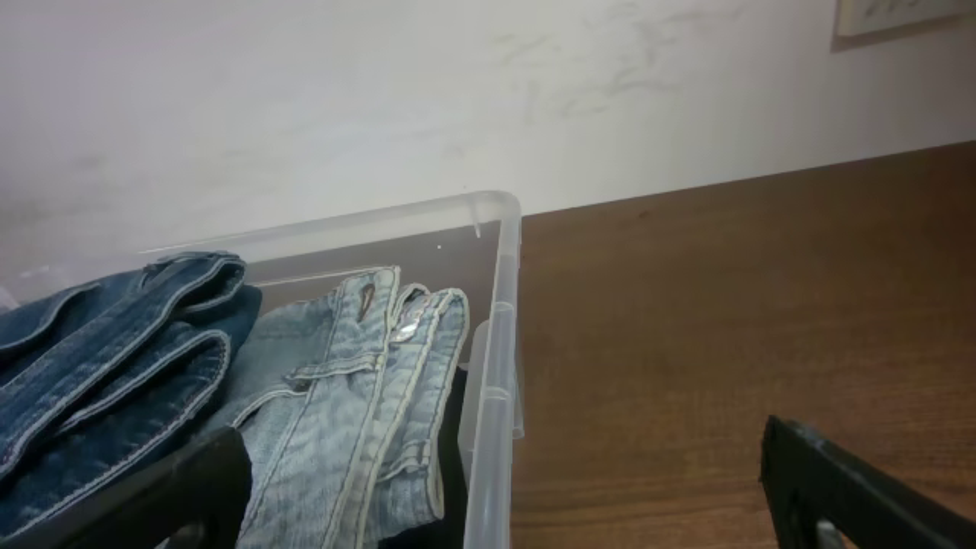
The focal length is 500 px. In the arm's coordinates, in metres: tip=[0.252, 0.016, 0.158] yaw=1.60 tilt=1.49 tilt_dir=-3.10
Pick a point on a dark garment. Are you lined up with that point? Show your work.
Dark garment: pixel (116, 349)
Where the gripper would land if lowered vertically: below the picture
Offset right in the picture ≈ -0.176 m
Offset up in the picture ≈ 0.110 m
Picture right, in the arm's axes = (cos(yaw), sin(yaw)) = (cos(1.60), sin(1.60)) = (-0.029, 1.000)
Picture up, in the arm's axes = (-sin(yaw), cos(yaw)) = (-1.000, -0.029)
Move = offset right * picture right + offset up * picture up = -0.176 * (-0.029, 1.000) + 0.110 * (-1.000, -0.029) = (-0.105, -0.179) m
New position = tip + move = (0.252, 0.016) + (-0.105, -0.179) = (0.147, -0.163) m
Length of the move = sqrt((-0.105)^2 + (-0.179)^2) = 0.208 m
Lined up (within 0.02 m)? 0.208 >= 0.02, so no
